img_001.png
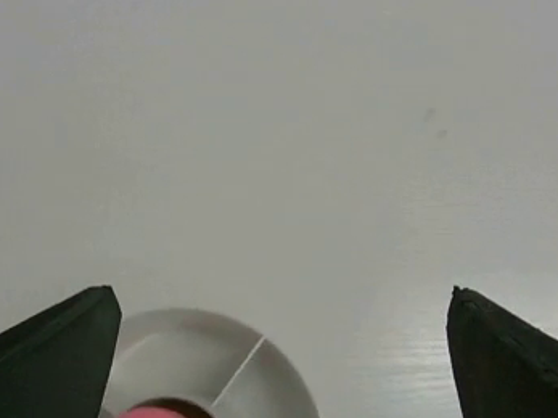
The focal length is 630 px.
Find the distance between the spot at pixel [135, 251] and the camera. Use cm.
42.7 centimeters
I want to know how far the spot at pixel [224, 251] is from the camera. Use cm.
42.7 centimeters
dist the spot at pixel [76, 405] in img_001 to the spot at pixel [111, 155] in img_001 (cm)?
34.0 centimeters
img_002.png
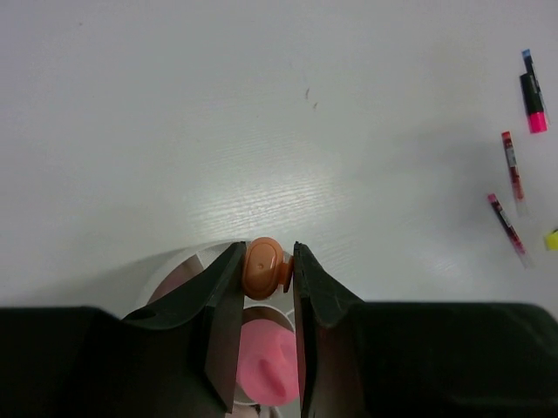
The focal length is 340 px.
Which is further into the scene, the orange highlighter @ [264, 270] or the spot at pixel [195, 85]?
The spot at pixel [195, 85]
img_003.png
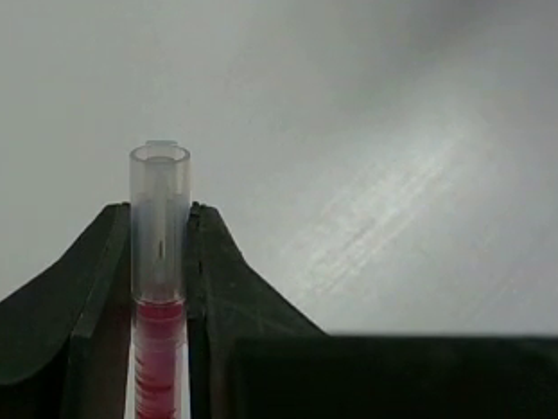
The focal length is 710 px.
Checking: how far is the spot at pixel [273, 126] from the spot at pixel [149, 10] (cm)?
10.8 centimeters
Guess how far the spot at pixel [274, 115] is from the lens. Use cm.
40.2 centimeters
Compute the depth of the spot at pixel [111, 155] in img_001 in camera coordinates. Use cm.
44.8 centimeters
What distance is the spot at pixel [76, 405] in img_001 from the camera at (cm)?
12.6 centimeters
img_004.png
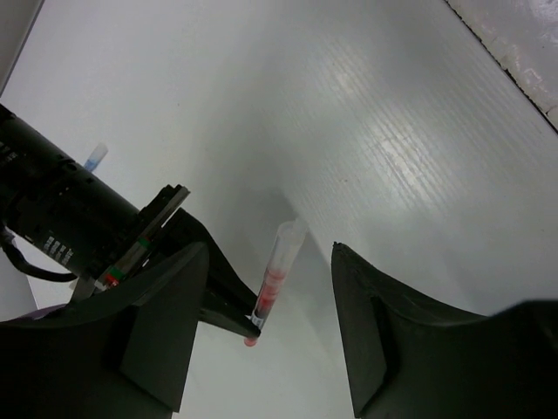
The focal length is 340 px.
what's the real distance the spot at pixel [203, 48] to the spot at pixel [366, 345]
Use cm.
33.9 centimeters
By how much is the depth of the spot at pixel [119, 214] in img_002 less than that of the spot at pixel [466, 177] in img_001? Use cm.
14.1 centimeters
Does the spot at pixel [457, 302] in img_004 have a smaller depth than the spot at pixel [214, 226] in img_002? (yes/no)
Yes
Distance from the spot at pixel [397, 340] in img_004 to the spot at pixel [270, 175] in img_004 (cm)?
25.2 centimeters
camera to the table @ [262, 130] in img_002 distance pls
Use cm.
36.7 centimeters
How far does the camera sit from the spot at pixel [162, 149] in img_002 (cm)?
32.1 centimeters
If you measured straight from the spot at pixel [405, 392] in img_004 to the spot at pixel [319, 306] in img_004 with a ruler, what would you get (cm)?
23.1 centimeters
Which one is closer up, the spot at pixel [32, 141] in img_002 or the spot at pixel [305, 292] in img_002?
The spot at pixel [305, 292] in img_002
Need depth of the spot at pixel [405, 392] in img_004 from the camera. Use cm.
6.6 centimeters
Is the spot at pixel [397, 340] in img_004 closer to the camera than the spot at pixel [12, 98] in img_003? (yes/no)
Yes
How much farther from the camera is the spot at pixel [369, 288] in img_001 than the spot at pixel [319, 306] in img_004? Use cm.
12.5 centimeters
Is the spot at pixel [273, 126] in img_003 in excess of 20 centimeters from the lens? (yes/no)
Yes
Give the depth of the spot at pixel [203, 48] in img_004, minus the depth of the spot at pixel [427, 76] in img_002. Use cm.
-14.5 centimeters
